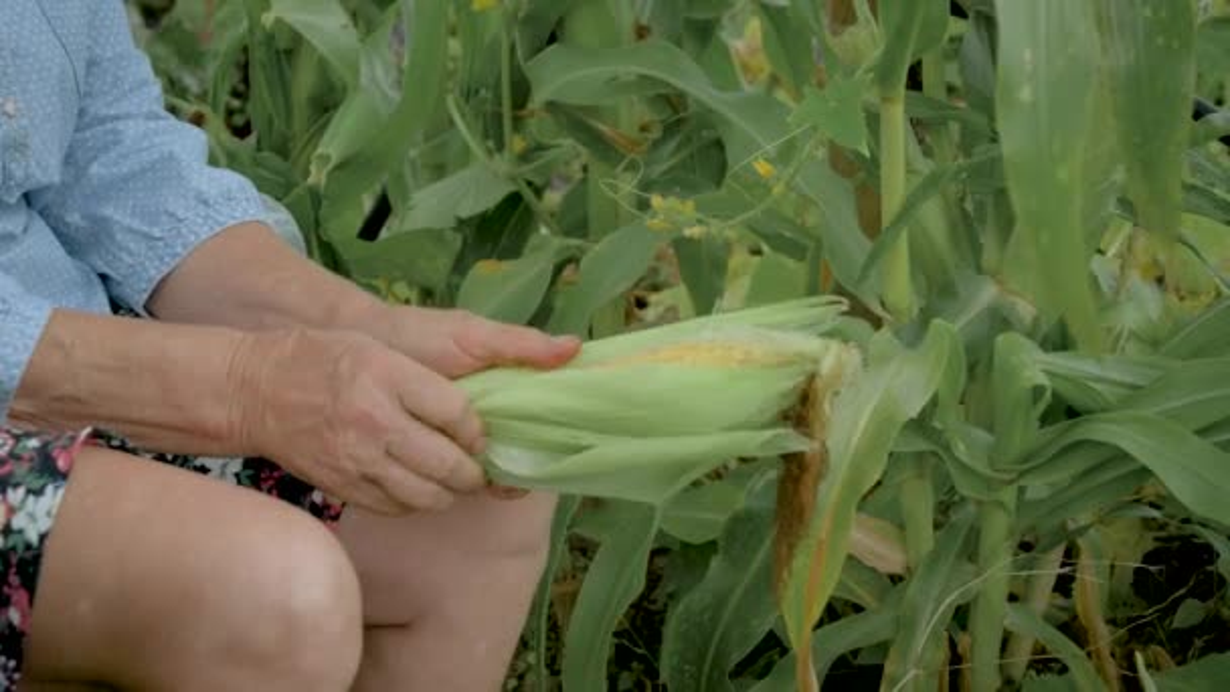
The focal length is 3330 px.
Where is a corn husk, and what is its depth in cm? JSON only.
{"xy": [662, 403], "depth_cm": 199.4}
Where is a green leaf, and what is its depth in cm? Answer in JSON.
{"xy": [858, 464], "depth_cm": 200.3}
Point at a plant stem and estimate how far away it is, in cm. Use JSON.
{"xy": [893, 205], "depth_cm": 214.8}
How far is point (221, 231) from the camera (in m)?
2.280
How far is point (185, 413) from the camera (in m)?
2.009
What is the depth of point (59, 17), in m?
2.195
